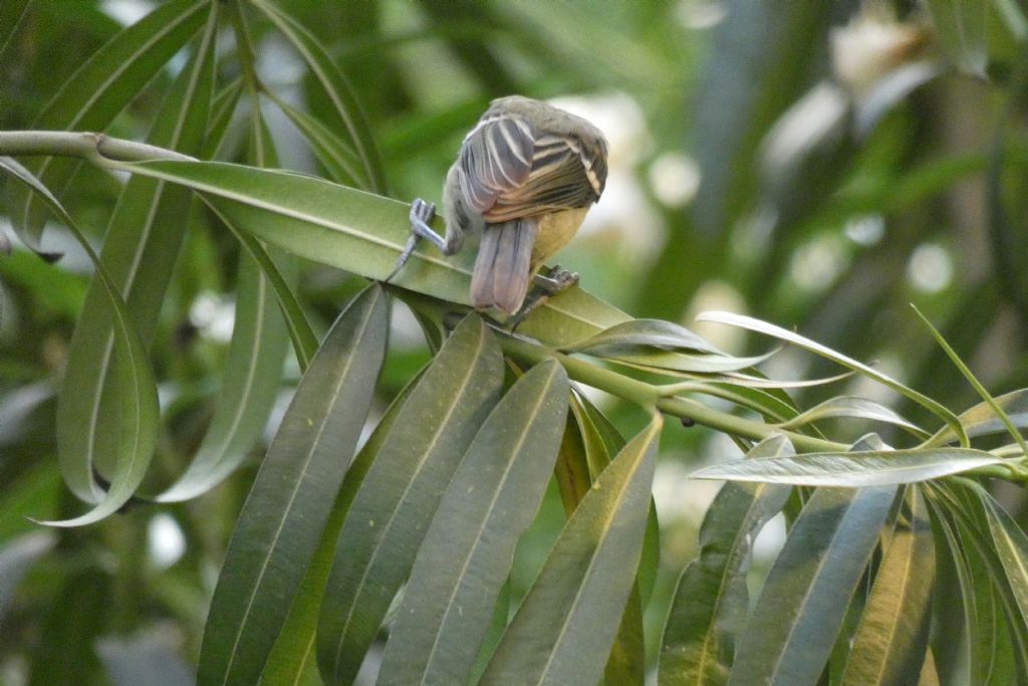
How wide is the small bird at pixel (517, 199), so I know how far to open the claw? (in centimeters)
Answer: Close to 4.5 centimeters.
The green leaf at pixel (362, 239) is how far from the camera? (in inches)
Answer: 20.3 inches or so.
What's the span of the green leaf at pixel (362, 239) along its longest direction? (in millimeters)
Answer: About 153 millimeters.
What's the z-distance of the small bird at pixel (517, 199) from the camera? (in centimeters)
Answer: Close to 57.2 centimeters.
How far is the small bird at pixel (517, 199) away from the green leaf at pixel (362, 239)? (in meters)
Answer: Roughly 0.073 meters in a straight line.
